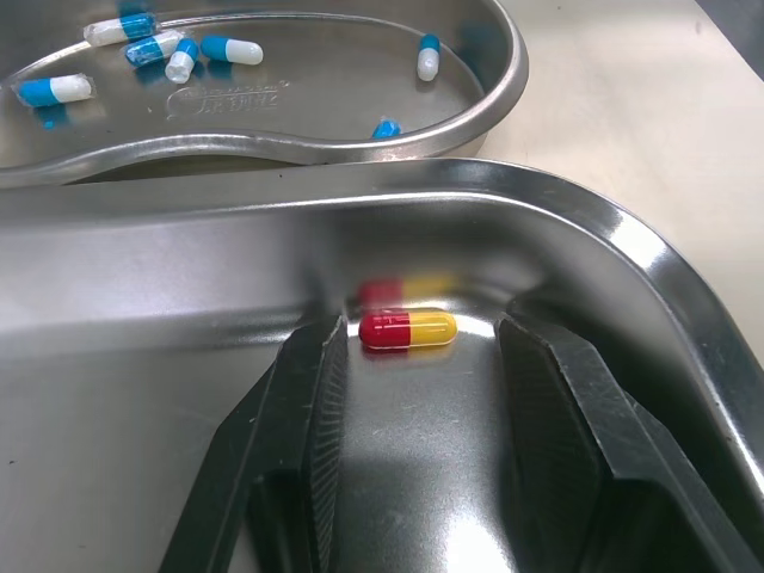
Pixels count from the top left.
Taking its longest dimension, the red-yellow capsule located at (386, 328) measures about 2 cm.
Ranking the red-yellow capsule located at (386, 328) and the small blue-white capsule located at (219, 48) by depth, the farther comes out as the small blue-white capsule.
The stray blue-white capsule located at (184, 59) sits 16 cm from the camera.
